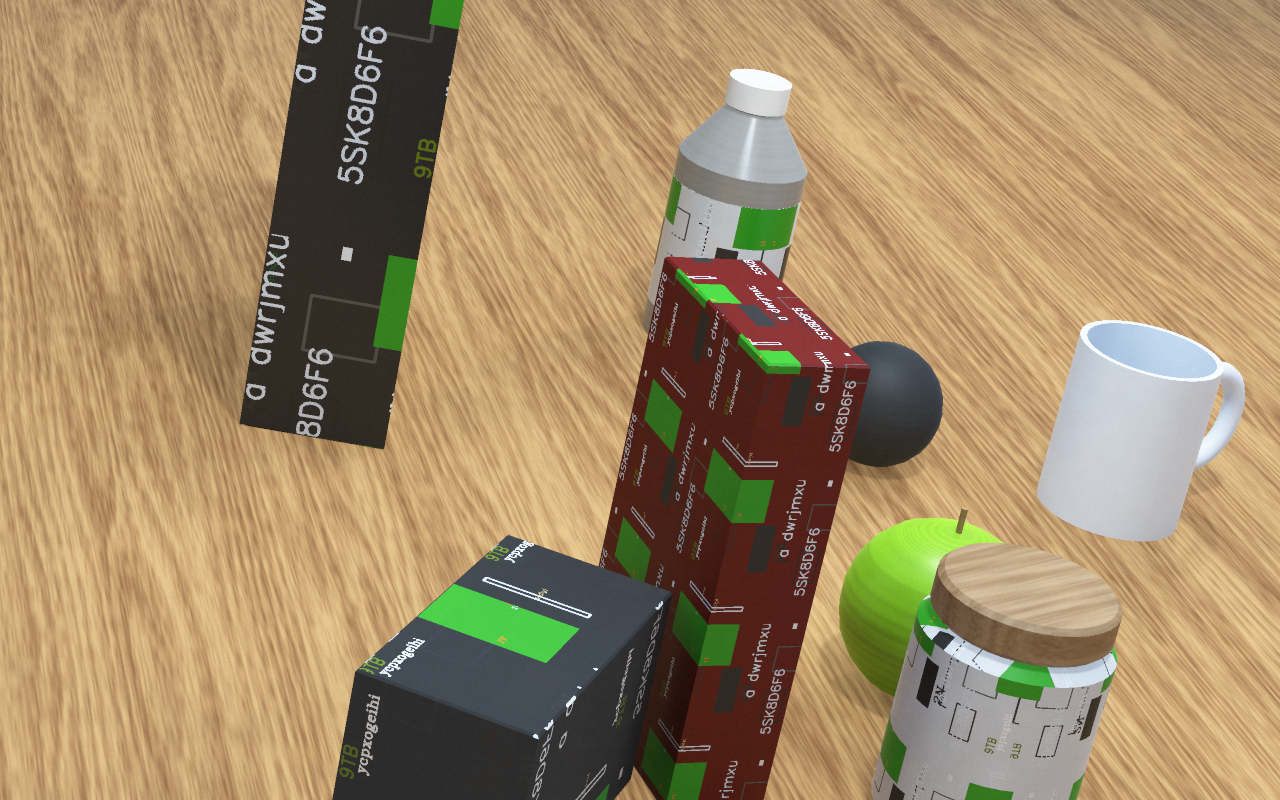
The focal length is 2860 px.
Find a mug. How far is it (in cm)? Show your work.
Position in the image: (1135, 429)
Edge pixels: (1115, 538), (1172, 332)
Size in pixels = √((1172 - 1115)² + (538 - 332)²) = 214 px
Actual size ≈ 10.1 cm
Depth = focal length · actual size / size in pixels = 2860 · 10.1 / 214 = 135.0 cm
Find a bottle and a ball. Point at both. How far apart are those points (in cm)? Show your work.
Bottle: pixel (735, 183), depth ≈ 134.3 cm
Ball: pixel (895, 405), depth ≈ 126.3 cm
Offset across the image ≈ 12.4 cm
Depth offset = 134.3 - 126.3 = 8.0 cm
Straight-line distance = √(offset across the image² + depth offset²) = √(12.4² + 8.0²) = 14.8 cm
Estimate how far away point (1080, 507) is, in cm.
127.7
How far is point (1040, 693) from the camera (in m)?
0.959
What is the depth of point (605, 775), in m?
0.963
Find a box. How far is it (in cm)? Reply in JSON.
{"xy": [729, 512], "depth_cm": 94.4}
